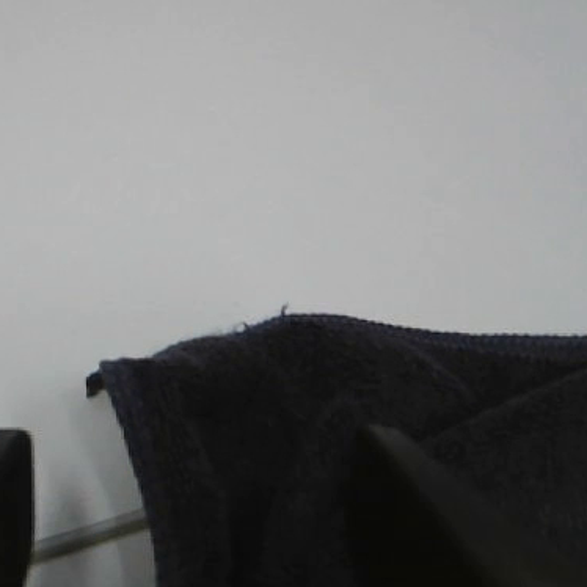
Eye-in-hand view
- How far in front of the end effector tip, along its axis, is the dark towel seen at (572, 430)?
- 53 millimeters
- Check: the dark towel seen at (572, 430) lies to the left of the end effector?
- nope
